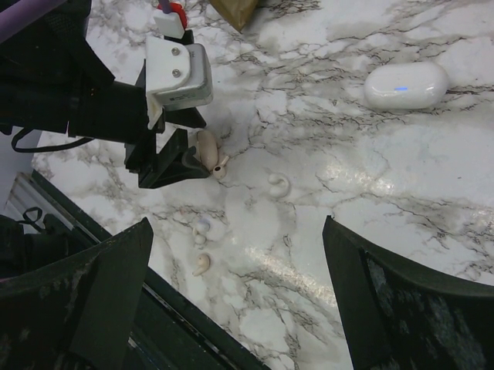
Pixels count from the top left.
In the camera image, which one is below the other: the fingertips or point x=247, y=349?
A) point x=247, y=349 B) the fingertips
A
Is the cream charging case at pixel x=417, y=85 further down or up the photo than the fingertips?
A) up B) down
A
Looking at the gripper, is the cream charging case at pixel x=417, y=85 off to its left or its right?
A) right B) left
A
